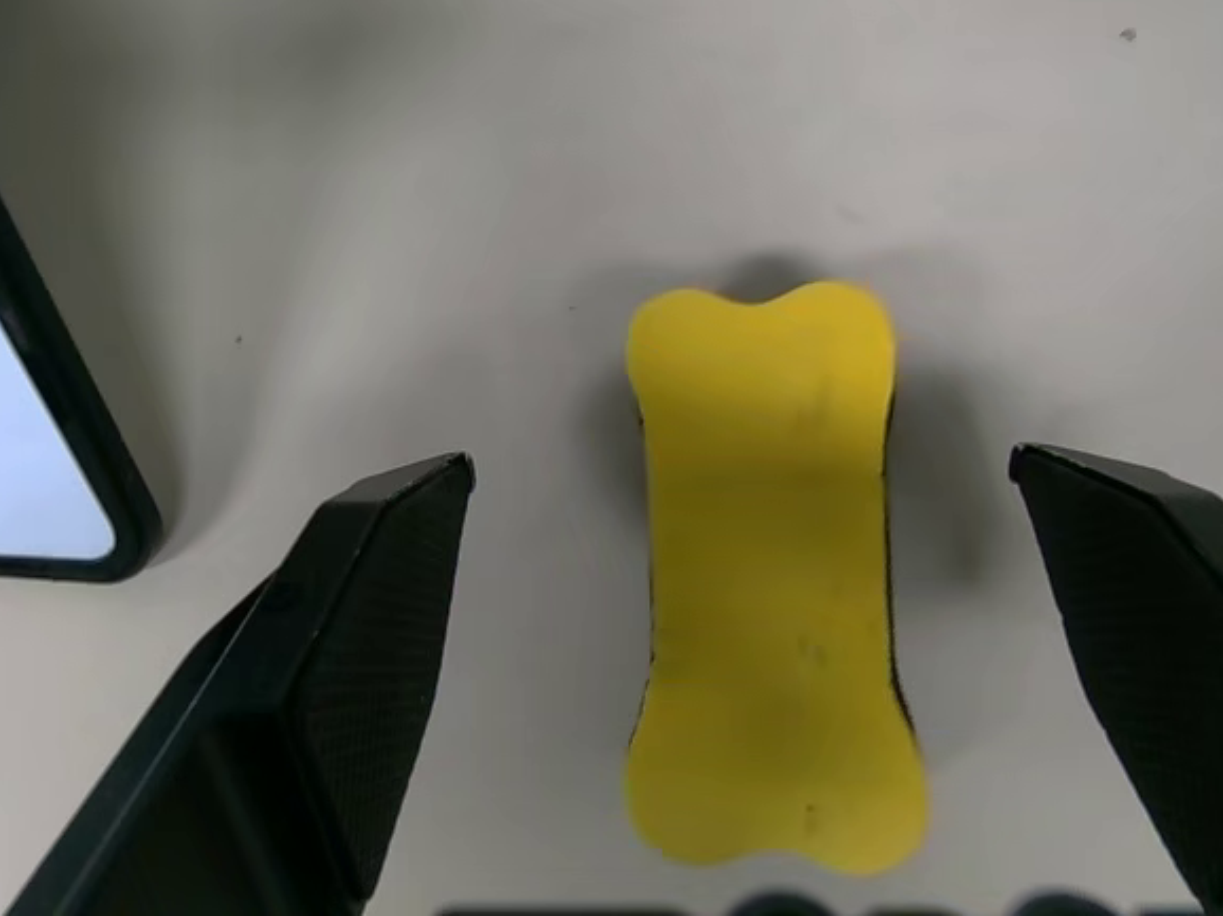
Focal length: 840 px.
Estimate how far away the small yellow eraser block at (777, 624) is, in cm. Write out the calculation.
Physical size ≈ 6.7 cm
Endpoints: (777, 299), (777, 849)
Size in the image = 849 − 299 = 550 px
Depth = focal length × physical size ÷ size in the image = 840 × 6.7 ÷ 550 = 10.2 cm
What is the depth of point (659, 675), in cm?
10.2
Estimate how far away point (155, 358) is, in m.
0.129
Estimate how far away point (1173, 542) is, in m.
0.072
